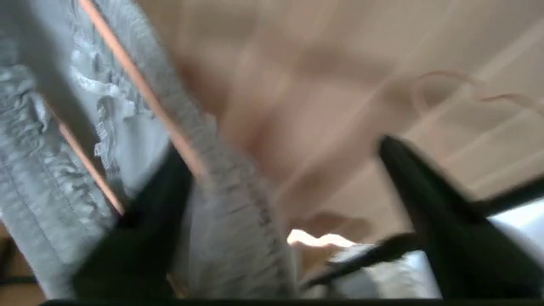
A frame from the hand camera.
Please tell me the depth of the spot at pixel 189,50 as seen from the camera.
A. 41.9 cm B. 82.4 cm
A.
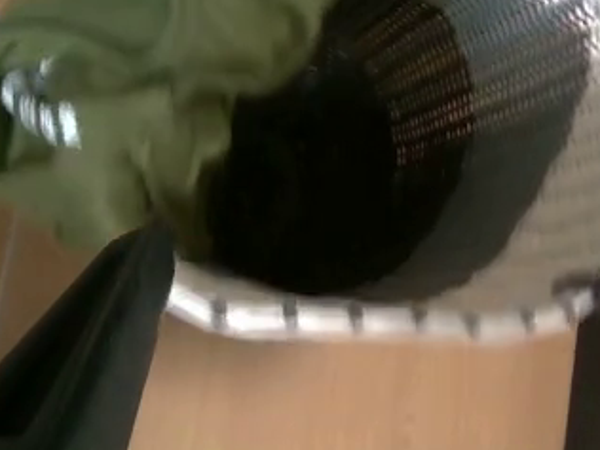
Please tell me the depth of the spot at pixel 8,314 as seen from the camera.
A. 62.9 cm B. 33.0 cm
A.
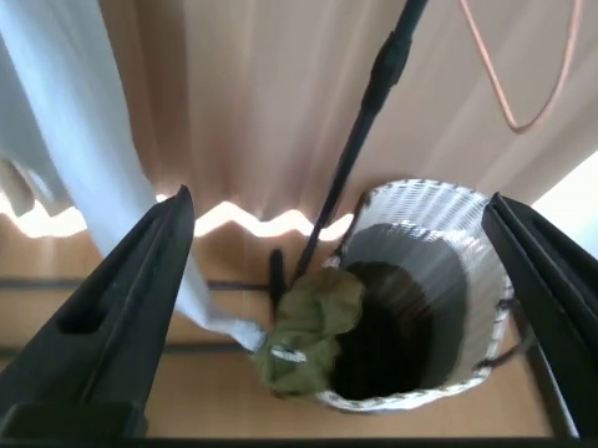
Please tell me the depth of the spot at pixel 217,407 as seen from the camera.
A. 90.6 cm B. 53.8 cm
A.
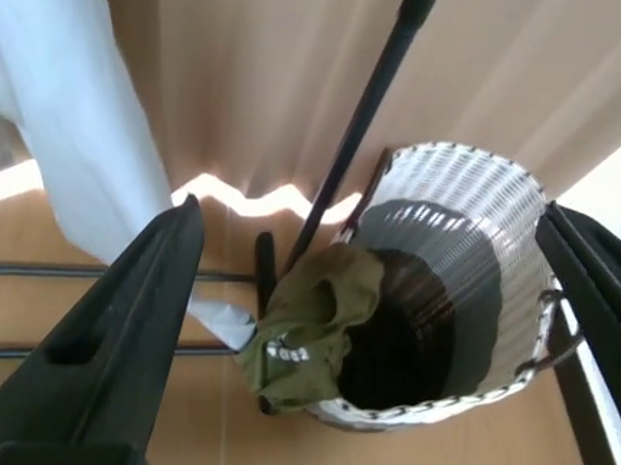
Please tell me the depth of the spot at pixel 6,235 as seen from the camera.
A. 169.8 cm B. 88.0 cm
B.
